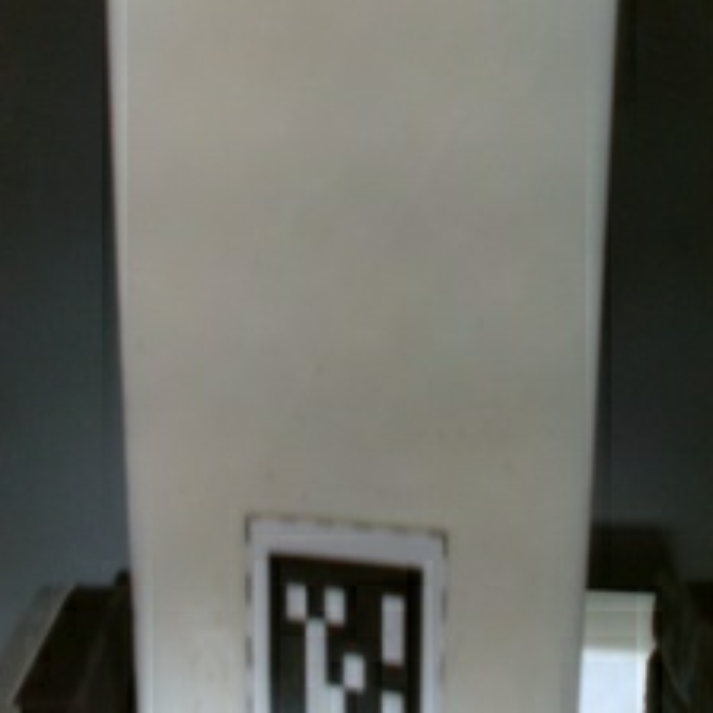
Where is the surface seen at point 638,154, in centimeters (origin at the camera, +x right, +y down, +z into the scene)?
(11.4, -4.5, 20.8)

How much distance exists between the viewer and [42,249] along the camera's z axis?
0.250m

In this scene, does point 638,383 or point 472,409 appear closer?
point 472,409

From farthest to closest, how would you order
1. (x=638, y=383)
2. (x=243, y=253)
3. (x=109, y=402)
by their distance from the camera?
(x=109, y=402), (x=638, y=383), (x=243, y=253)

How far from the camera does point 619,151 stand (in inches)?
8.21

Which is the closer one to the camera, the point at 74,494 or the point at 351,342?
the point at 351,342

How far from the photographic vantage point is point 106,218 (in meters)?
0.244

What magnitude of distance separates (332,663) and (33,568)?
0.272 m

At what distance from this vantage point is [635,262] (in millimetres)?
212

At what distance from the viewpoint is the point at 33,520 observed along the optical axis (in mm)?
268

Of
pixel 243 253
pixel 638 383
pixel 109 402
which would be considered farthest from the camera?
pixel 109 402

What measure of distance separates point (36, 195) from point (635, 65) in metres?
0.274

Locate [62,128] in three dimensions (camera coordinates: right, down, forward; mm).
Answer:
(-143, -60, 241)

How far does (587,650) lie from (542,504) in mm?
165

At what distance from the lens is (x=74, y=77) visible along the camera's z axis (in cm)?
23.8

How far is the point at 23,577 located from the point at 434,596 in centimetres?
28.9

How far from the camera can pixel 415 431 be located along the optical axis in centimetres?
6.3

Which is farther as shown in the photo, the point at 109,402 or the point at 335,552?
the point at 109,402

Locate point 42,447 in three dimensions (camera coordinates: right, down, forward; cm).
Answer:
(-16.6, 2.8, 26.2)

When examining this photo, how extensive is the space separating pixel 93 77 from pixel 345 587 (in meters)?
0.229

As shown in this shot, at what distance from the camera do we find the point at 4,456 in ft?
0.873

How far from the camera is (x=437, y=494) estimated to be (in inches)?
2.48

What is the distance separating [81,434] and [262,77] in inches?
9.48
